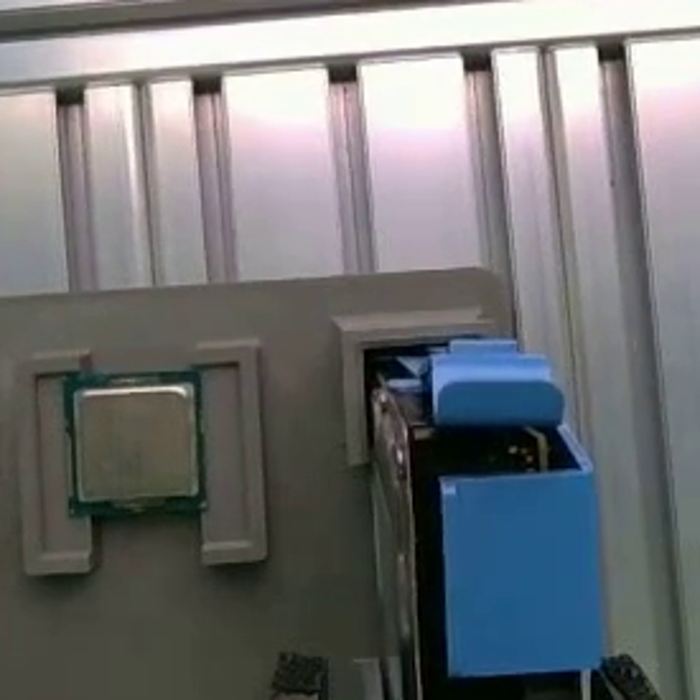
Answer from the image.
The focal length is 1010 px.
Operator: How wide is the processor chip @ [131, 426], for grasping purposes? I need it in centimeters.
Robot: 3.4cm
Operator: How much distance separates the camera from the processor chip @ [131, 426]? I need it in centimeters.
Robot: 26.5cm
